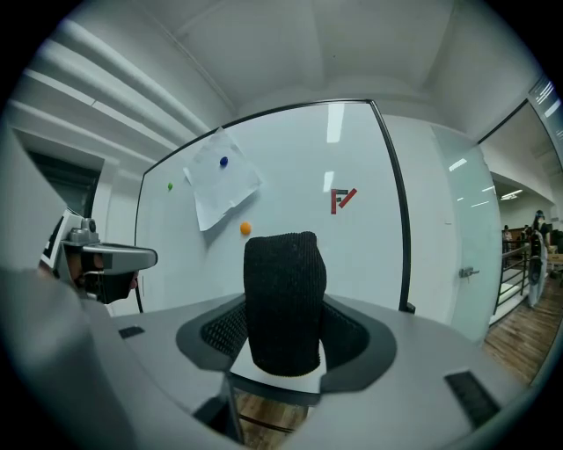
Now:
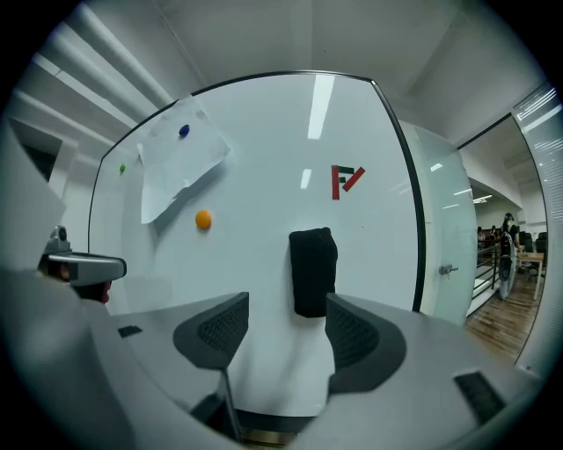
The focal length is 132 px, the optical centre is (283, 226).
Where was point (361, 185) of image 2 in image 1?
[354, 202]
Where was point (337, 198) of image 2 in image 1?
[334, 213]
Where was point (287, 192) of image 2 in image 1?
[300, 209]
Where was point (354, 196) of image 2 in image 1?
[350, 212]
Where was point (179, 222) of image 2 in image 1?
[228, 229]
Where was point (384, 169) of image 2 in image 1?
[373, 187]
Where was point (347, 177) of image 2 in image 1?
[343, 197]
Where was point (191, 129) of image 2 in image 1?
[229, 161]
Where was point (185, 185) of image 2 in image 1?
[231, 205]
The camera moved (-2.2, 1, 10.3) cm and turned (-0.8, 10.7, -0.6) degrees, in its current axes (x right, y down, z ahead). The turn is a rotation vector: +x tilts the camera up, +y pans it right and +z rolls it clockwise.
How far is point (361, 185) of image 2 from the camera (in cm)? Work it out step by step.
Match in image 1: (354, 202)
Lens distortion: too large to triangulate
Depth by eye: about 18.6 cm
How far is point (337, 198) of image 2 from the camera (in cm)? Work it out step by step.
Match in image 1: (334, 213)
Lens distortion: small
Corrected for the turn = (334, 213) rotated by (0.8, -10.7, 0.6) degrees = (307, 212)
Shift in x = 307 - 337 = -30 px
Pixels from centre = 307 - 283 = 24 px
Depth = (focal length * move right - pixels from centre * move ahead) / shift = (132 * (-2.2) - 24 * 10.3) / (-30) = (-290.4 - 247.2) / (-30) = -537.6 / (-30) = 17.9 cm
